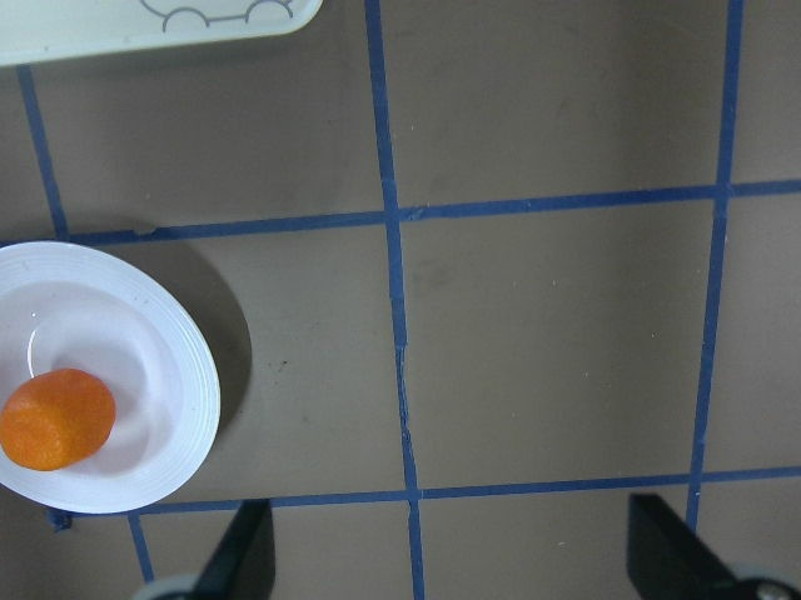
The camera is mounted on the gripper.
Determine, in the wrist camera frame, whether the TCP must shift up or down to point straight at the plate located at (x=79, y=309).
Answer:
up
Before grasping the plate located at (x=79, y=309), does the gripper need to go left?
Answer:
yes
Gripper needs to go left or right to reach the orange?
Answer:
left
